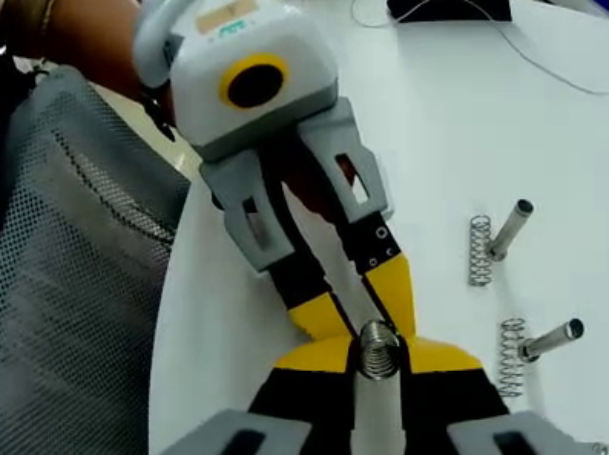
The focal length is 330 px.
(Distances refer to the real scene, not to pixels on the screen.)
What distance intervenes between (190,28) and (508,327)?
23.8 cm

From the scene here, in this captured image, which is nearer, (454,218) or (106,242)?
(454,218)

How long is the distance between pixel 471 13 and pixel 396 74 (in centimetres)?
25.1

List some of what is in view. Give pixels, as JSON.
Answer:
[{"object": "mesh chair", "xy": [52, 268]}]

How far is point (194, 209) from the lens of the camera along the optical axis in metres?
0.270

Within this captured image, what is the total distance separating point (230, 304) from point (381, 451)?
13.5 centimetres

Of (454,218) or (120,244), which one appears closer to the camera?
(454,218)

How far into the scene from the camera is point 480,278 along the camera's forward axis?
0.636ft

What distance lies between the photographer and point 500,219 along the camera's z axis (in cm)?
21.5

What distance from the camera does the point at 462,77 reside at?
0.316 m

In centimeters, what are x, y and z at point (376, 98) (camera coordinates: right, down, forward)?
(7.2, -13.4, 31.2)

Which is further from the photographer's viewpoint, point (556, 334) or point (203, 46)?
point (556, 334)

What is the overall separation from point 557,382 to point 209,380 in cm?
22.5

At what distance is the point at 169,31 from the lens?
0.108 meters

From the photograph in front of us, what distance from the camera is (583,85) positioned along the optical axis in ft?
0.937

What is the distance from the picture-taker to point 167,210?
0.281 meters

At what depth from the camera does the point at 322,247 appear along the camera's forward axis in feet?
0.755

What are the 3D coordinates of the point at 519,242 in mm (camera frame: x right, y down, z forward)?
(156, 16, 201)
